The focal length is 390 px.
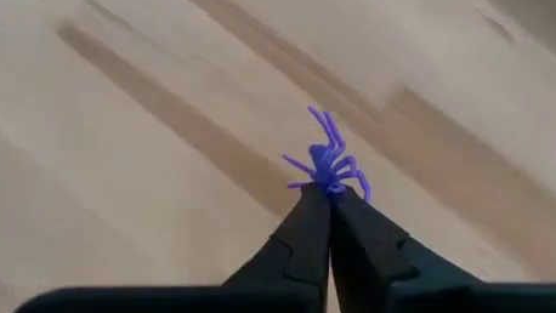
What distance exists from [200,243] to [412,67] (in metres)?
0.108

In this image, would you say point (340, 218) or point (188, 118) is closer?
point (340, 218)

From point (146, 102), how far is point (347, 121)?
7.9cm

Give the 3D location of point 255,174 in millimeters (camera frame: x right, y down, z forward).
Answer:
(-9, 7, 156)

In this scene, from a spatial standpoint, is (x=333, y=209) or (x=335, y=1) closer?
(x=333, y=209)

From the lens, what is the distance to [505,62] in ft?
0.482

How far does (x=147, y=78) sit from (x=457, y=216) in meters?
0.133

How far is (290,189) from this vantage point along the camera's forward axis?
155mm

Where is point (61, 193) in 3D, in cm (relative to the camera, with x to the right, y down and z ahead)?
(-8.6, 1.5, 16.0)

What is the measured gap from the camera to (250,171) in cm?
15.6

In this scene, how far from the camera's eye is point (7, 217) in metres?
0.162

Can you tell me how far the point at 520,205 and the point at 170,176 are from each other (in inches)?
5.42

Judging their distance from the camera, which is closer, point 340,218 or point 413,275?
point 413,275

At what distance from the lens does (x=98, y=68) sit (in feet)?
0.513

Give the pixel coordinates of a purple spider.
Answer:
(327, 165)

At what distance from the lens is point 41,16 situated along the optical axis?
15.6cm

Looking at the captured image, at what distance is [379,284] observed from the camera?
0.204 feet

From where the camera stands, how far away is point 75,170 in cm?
16.0
